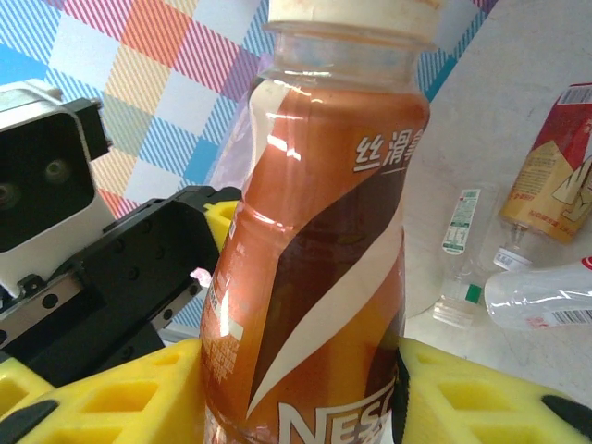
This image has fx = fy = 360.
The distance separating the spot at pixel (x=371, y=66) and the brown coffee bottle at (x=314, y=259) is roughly 37 mm.
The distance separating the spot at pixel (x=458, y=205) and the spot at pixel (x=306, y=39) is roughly 400 mm.
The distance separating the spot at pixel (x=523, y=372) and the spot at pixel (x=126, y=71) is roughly 692 mm.
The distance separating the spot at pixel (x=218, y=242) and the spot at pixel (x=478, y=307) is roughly 353 mm.
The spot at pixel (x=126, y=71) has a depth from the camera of 609 mm.
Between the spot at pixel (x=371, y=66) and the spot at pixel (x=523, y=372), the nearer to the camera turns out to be the spot at pixel (x=371, y=66).
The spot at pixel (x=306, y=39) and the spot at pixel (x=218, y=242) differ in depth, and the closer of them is the spot at pixel (x=306, y=39).
